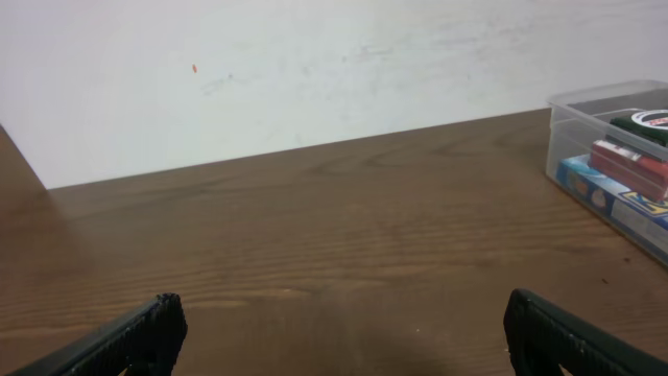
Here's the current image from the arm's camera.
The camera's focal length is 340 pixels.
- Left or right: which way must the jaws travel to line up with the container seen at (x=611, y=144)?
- right
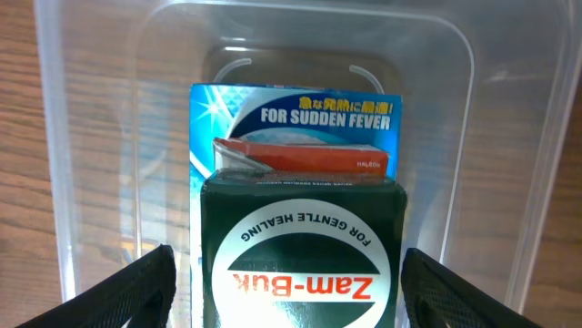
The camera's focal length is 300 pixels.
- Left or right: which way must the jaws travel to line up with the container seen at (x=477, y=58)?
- right
